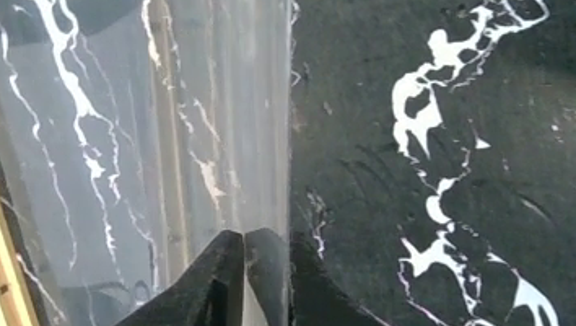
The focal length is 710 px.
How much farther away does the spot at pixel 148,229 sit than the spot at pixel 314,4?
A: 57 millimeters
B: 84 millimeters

B

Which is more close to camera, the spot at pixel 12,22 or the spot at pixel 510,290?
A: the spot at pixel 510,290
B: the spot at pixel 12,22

A

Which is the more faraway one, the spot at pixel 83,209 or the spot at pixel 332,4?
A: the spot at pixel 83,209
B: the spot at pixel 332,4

A

